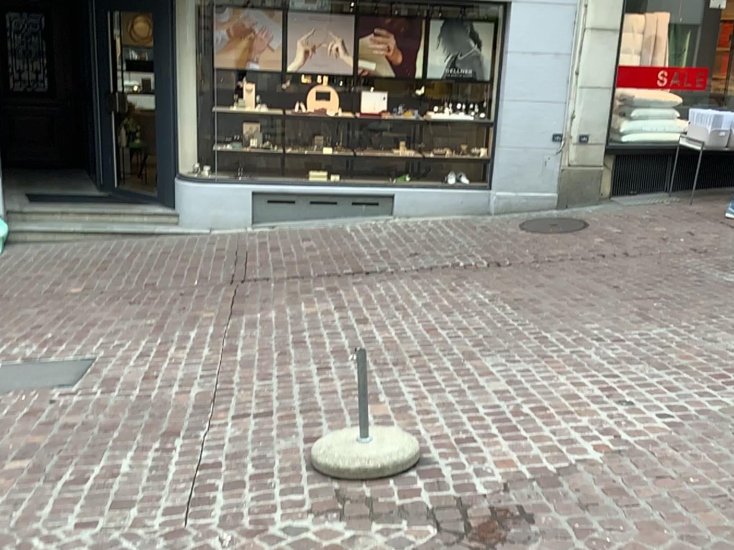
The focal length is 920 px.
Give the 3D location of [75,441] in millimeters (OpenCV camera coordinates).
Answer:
(-1337, 764, 4236)

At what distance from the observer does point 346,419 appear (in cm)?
426

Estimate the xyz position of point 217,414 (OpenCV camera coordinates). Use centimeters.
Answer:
(-72, 68, 444)

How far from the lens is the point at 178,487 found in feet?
11.9

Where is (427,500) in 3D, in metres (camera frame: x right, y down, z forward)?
(0.23, 0.84, 3.39)

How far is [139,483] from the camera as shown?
3690 mm

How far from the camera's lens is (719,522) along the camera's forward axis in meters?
3.12

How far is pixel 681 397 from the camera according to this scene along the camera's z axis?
4.36 meters

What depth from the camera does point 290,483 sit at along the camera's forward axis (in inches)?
142

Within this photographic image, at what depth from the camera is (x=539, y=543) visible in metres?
3.03

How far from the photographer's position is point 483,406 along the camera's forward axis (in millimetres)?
4341

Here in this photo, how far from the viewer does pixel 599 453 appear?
375 cm
